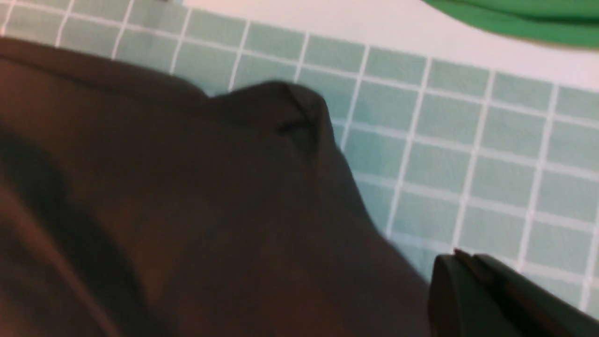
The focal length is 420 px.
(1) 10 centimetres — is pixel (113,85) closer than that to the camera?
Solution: No.
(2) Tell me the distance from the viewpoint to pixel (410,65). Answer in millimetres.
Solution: 301 millimetres.
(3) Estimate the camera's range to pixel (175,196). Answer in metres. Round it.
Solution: 0.31 metres.
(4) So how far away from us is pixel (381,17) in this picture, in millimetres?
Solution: 306 millimetres.
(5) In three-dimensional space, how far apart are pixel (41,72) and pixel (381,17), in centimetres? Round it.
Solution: 26 centimetres.
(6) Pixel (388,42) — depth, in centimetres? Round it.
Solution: 30 centimetres.
